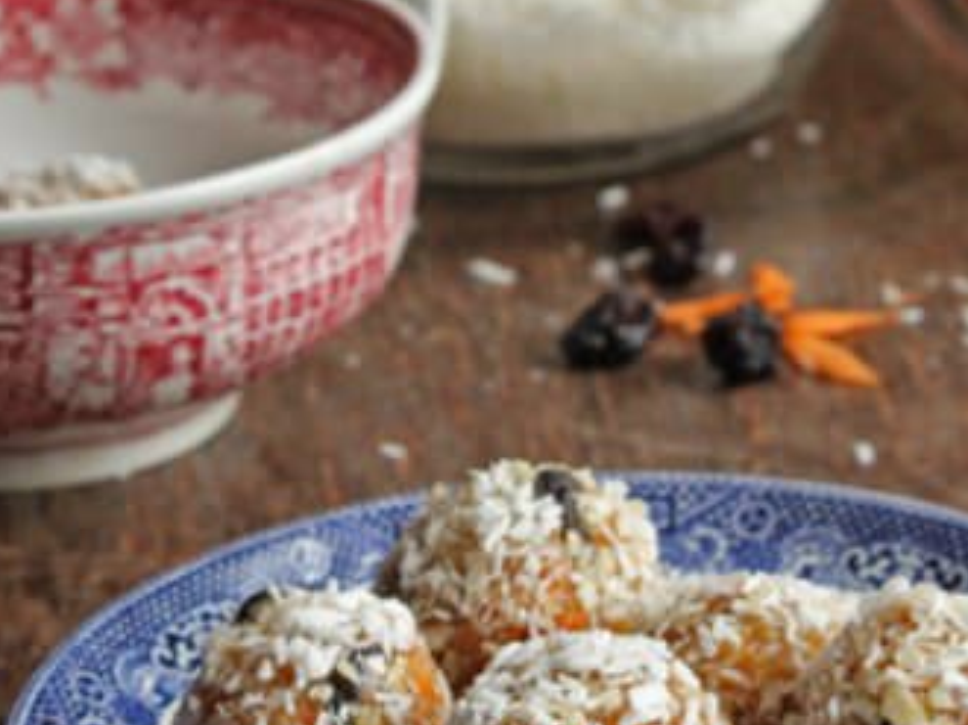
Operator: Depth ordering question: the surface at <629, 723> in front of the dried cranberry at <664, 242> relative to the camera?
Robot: Yes
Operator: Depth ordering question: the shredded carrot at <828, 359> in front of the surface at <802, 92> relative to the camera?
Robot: Yes
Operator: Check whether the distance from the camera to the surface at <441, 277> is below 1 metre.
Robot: Yes
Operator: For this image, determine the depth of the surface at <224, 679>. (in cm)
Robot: 51.5 centimetres
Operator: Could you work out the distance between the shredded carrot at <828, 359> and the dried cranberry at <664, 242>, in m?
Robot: 0.050 metres
